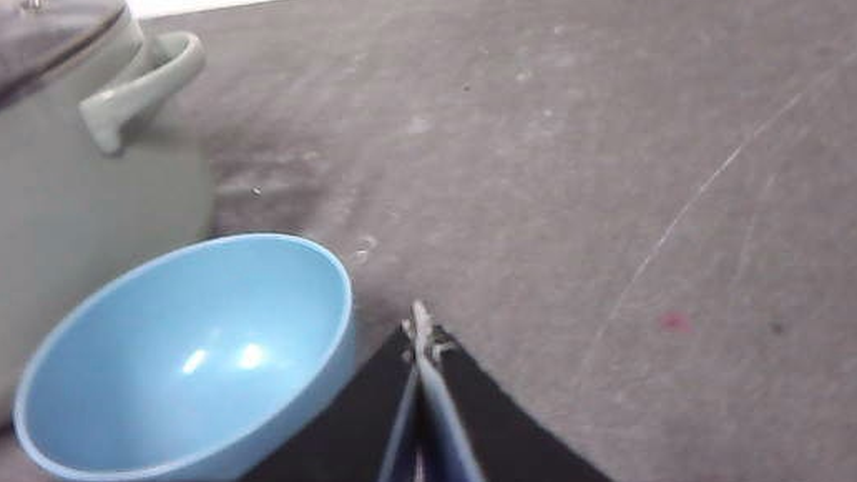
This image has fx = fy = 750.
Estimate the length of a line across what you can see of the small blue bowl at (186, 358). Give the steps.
Actual size ≈ 12.1 cm
Edges: (22, 373), (355, 349)
Size in the image = √((355 − 22)² + (373 − 349)²) = 334 px
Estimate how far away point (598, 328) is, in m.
0.309
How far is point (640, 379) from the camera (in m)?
0.282
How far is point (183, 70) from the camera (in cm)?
32.2
